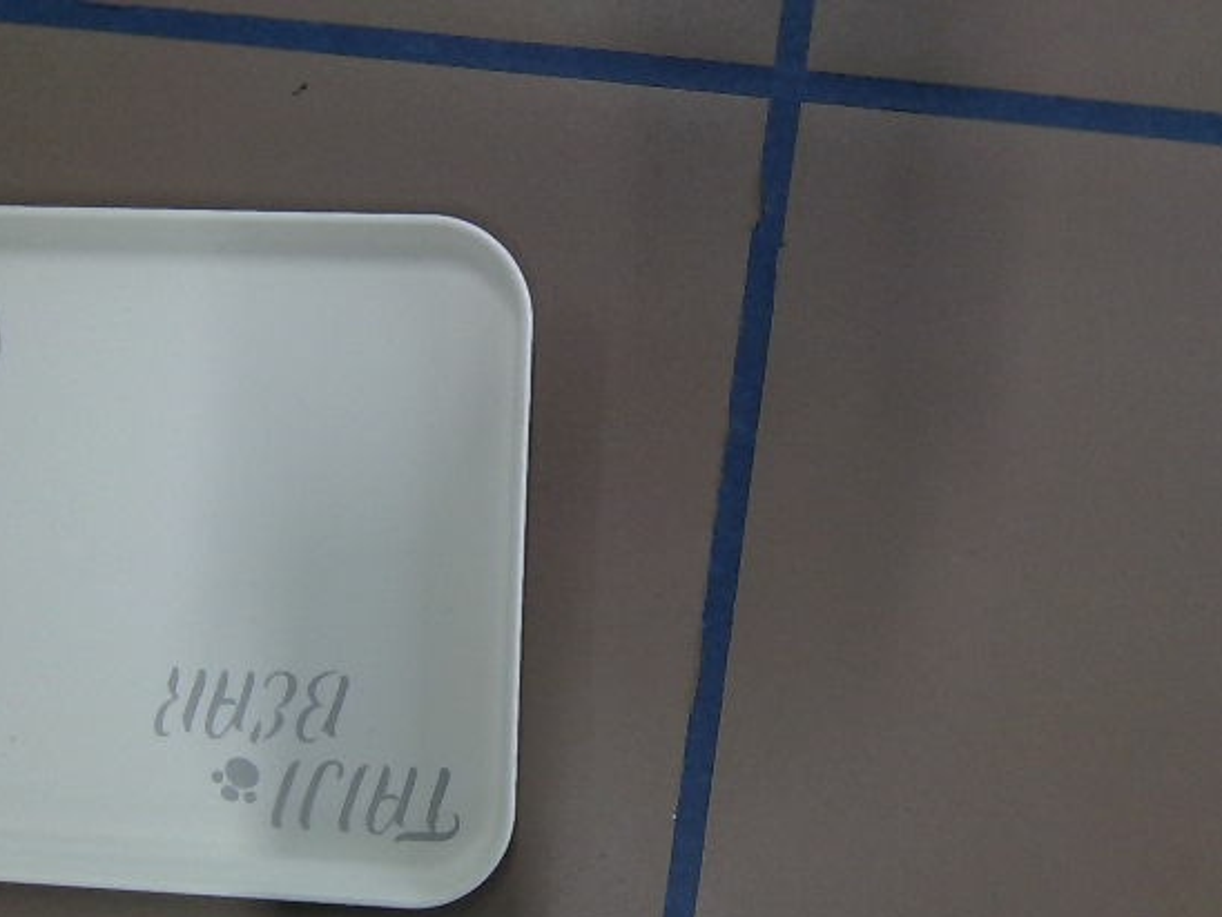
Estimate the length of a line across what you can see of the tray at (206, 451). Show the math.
True span ≈ 22.5 cm
Opposite edges: (192, 891), (208, 212)
Span in pixels = √((208 − 192)² + (891 − 212)²) = 679 px
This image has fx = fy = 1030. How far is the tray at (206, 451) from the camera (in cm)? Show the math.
Distance from the camera = focal length × true span / span in pixels = 1030 × 22.5 / 679 = 34.1 cm
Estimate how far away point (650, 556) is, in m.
0.339
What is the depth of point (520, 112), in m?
0.338
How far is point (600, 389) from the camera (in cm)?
33.8
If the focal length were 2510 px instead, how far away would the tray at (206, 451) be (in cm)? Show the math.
Distance from the camera = focal length × true span / span in pixels = 2510 × 22.5 / 679 = 83.2 cm
